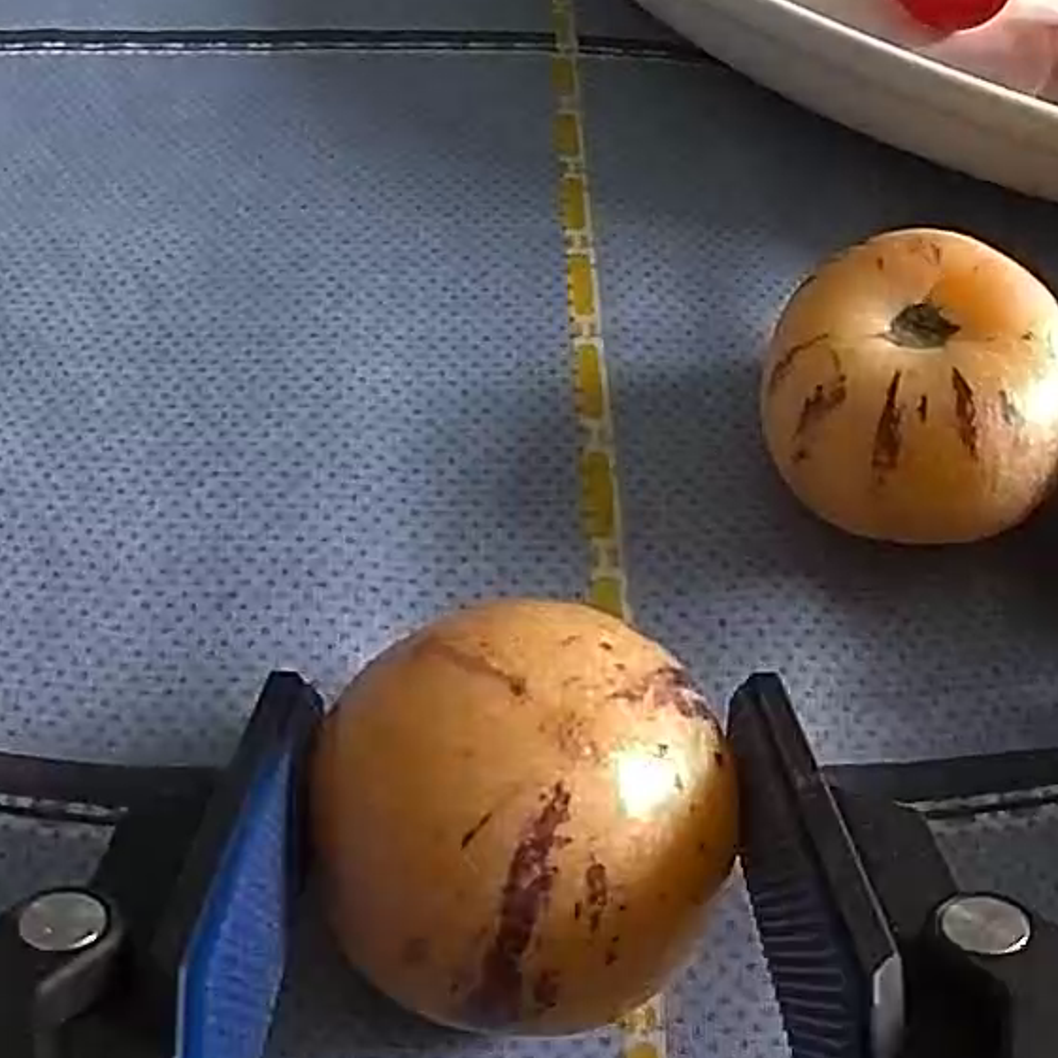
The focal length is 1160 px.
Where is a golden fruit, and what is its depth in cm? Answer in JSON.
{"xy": [517, 806], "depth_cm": 9.6}
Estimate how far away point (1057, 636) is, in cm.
15.0
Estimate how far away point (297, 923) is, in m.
0.119
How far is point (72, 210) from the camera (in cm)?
19.4
